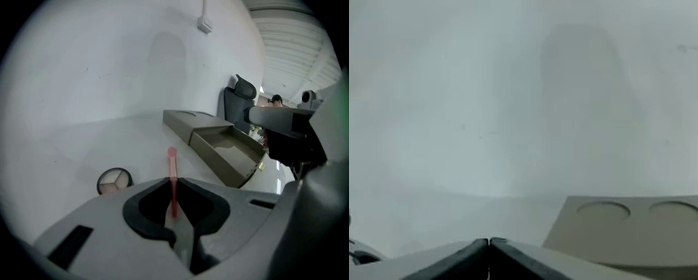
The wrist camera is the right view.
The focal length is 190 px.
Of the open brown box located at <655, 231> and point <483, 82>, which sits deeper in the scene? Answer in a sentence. Between point <483, 82> and the open brown box located at <655, 231>, the one that lies farther from the camera is point <483, 82>.
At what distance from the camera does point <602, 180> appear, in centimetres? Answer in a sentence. Looking through the camera, point <602, 180> is about 41.5cm away.
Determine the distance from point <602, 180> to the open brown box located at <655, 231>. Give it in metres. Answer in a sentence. Taking depth into account, point <602, 180> and the open brown box located at <655, 231> are 0.212m apart.
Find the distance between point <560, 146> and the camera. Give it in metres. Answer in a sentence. Point <560, 146> sits 0.439m from the camera.
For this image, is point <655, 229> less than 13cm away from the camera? no
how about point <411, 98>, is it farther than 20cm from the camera yes
